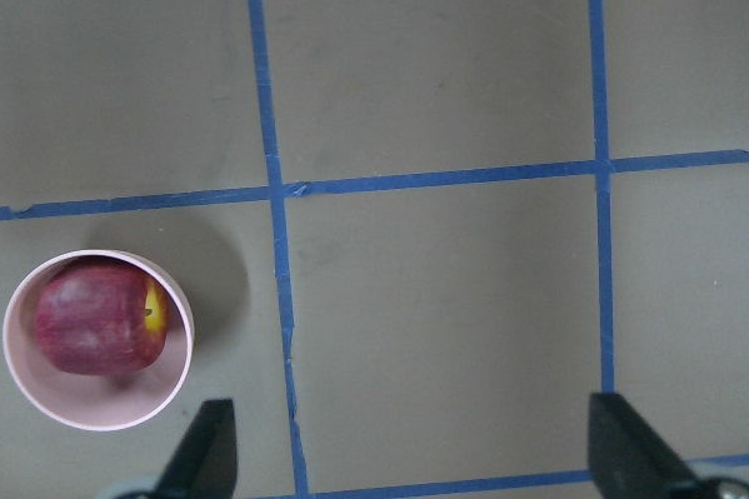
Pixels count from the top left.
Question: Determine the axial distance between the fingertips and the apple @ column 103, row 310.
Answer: I'd say 19.5 centimetres.

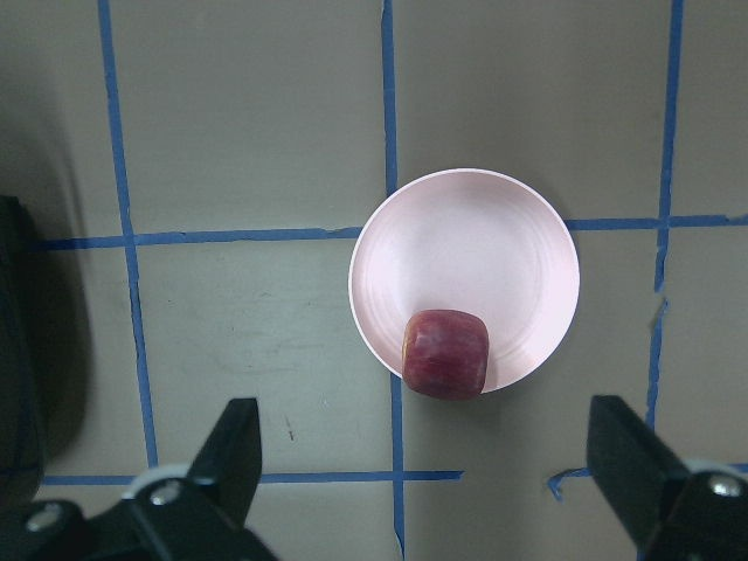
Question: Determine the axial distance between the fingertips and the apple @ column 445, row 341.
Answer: I'd say 26.3 centimetres.

